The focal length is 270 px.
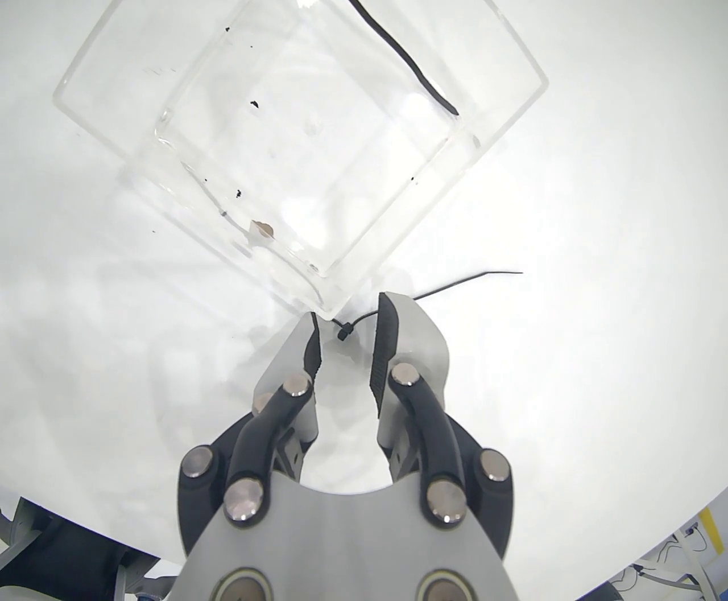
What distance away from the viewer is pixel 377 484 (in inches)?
6.95

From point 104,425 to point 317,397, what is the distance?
11.7cm

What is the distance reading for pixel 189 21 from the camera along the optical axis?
0.293 feet

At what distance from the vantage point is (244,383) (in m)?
0.14

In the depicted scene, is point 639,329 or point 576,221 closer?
point 576,221

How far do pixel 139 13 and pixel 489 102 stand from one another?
0.14m

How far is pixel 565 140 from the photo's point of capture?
12.3cm

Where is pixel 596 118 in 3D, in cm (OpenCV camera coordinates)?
(11.7, -8.5, 12.1)

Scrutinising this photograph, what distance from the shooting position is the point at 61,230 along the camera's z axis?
0.11 meters

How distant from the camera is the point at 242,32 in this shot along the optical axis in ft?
0.30

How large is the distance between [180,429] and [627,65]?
0.30 metres

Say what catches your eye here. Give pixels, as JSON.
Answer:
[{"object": "thin black zip tie", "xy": [345, 331]}, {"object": "clear plastic box", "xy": [187, 97]}]

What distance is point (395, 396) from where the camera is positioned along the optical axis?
0.08m

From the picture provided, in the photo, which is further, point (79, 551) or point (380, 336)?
point (79, 551)

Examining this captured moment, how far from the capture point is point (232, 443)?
7.4 cm

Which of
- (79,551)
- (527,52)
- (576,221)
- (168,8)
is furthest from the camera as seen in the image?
(79,551)

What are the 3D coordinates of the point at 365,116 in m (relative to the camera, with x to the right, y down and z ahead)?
(0.004, -0.071, 0.108)

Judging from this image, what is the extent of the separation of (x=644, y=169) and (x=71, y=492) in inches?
15.35
